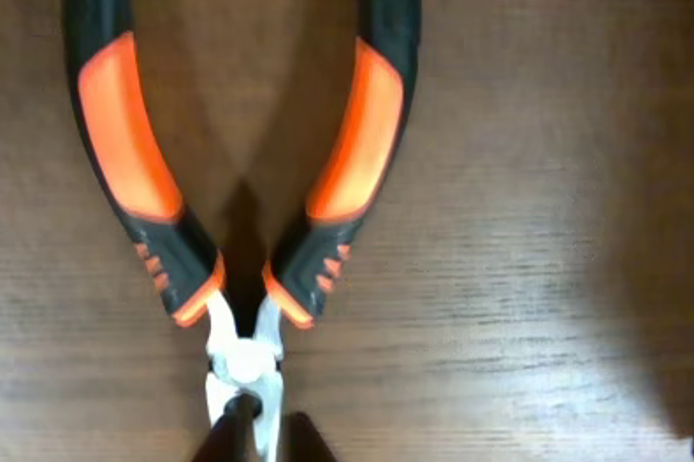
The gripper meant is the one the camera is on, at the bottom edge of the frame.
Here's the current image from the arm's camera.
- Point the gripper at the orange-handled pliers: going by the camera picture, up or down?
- Up
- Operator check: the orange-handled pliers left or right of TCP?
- Left
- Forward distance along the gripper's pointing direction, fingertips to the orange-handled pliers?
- 0.037m
